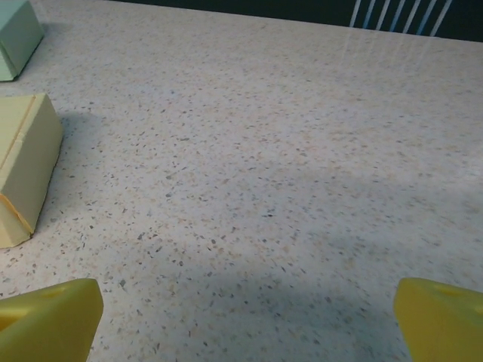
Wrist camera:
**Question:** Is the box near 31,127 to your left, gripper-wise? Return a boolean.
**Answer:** True

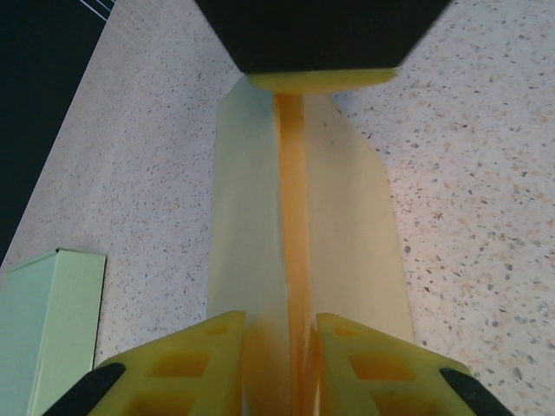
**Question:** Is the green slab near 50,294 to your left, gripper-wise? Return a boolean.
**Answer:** True

